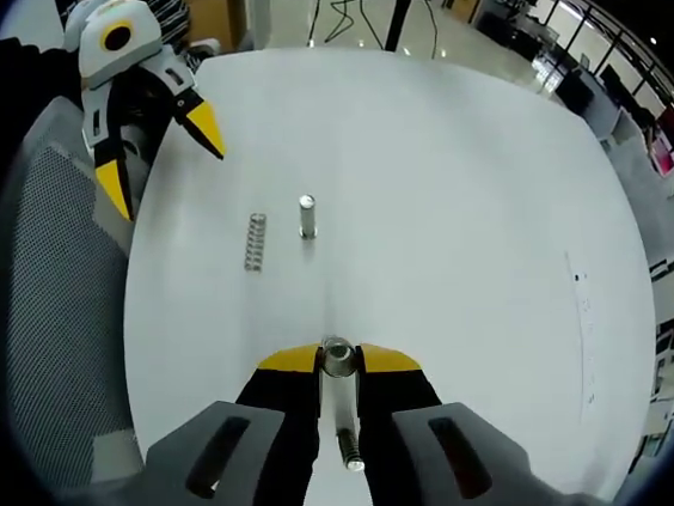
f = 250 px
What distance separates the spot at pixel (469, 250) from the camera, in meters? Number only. 0.250
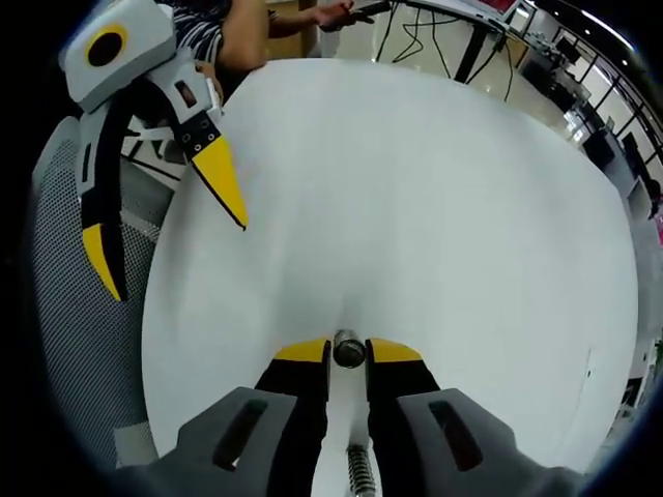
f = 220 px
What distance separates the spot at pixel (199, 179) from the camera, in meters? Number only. 0.187
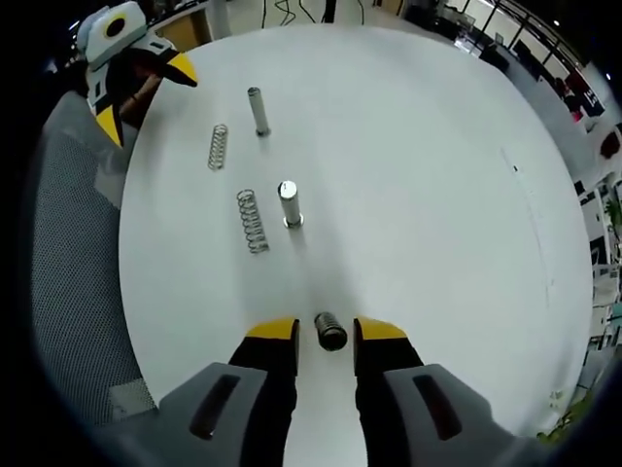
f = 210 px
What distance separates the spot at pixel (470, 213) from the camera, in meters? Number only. 0.188
